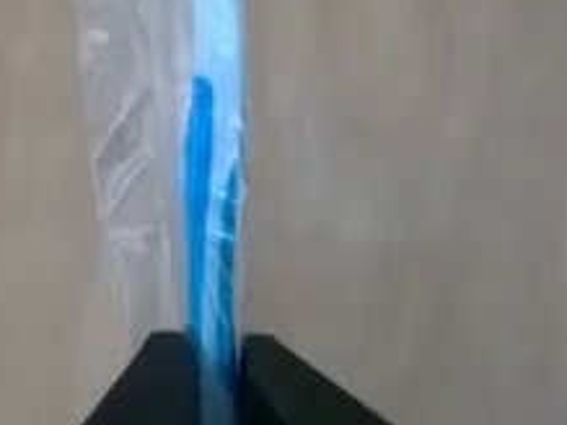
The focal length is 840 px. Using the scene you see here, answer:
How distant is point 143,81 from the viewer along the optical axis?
0.142 meters

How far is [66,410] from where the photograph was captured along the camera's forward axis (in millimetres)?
135

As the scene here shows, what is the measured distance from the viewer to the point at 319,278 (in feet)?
0.455

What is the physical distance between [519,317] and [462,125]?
3.1 cm

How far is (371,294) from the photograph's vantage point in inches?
5.45

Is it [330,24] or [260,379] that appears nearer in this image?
[260,379]

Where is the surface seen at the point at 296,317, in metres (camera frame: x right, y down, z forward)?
(0.002, 0.017, 0.138)

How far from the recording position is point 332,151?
5.55 inches

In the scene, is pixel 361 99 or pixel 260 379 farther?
pixel 361 99

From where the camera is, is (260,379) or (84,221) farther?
(84,221)

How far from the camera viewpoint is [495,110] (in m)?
0.142

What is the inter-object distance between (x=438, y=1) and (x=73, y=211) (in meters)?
0.070

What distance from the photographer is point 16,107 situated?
14.1 cm

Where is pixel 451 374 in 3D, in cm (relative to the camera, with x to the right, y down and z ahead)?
(2.5, 2.5, 13.7)

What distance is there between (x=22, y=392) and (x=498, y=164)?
3.39 inches

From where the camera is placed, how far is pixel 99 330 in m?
0.137

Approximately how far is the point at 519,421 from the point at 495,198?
3.5cm

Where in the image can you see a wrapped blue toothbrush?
(192, 187)
